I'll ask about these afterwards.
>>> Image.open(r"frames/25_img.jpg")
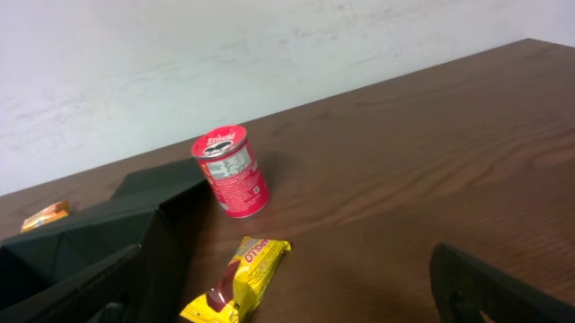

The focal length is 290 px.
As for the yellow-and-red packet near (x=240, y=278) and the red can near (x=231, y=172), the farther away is the red can.
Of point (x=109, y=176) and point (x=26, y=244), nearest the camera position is point (x=26, y=244).
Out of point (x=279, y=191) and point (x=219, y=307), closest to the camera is point (x=219, y=307).
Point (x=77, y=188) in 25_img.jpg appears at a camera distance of 57.8 centimeters.
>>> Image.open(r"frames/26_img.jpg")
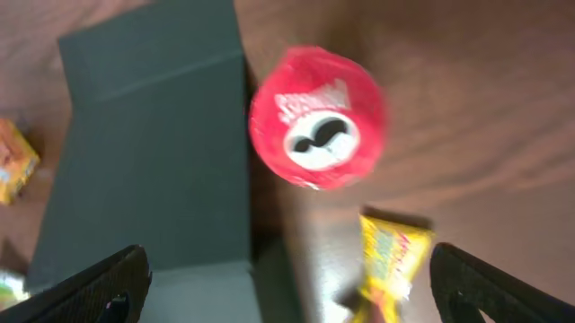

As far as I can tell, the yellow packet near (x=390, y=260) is 22.0 centimeters from the camera.
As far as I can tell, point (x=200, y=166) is 22.4 centimeters from the camera.
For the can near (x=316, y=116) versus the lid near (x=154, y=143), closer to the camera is the can.
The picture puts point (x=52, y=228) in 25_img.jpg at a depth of 32.7 centimeters.
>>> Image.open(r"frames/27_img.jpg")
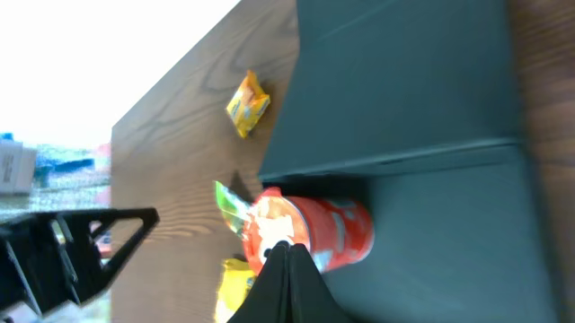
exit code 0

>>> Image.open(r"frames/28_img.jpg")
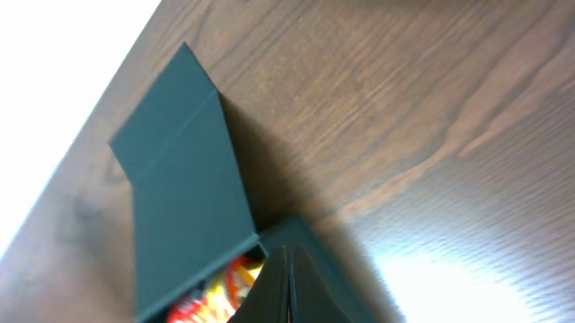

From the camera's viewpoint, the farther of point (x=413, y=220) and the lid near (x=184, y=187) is the lid near (x=184, y=187).
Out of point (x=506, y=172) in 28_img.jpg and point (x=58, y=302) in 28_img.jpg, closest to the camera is point (x=506, y=172) in 28_img.jpg.
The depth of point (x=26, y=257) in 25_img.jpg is 33.8 centimeters.
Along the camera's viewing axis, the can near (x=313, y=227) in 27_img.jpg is 21.3 centimeters out.
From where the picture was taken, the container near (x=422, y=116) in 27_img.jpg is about 18.7 centimeters away.
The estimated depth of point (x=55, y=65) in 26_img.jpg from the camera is 31.4 centimeters.
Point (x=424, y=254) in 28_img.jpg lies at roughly 25.5 centimeters from the camera.
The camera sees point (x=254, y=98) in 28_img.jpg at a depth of 31.5 centimeters.
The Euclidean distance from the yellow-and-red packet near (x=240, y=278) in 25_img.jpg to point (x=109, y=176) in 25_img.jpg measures 44.3 centimeters.
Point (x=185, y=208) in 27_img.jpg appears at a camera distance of 52.6 centimeters.
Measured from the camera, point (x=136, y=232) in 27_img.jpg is 25.2 centimeters away.
